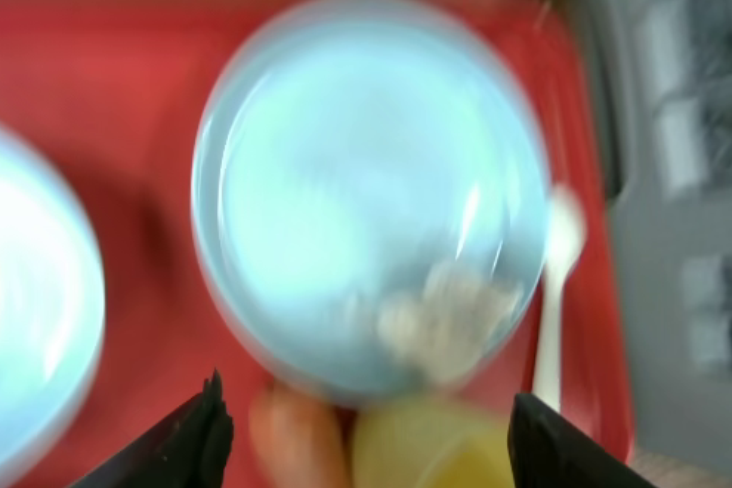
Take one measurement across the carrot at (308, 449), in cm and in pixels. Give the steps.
True size ≈ 3.4 cm
Edge pixels: (259, 461), (341, 442)
Apparent size = √((341 − 259)² + (461 − 442)²) = 84 px
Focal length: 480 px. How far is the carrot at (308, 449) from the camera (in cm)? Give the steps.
Depth = focal length × true size ÷ apparent size = 480 × 3.4 ÷ 84 = 19.4 cm
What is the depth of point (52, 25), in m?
0.189
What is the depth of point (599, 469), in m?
0.063
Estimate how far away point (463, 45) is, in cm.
24.3
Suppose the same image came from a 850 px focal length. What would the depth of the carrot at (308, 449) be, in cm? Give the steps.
Depth = focal length × true size ÷ apparent size = 850 × 3.4 ÷ 84 = 34.4 cm
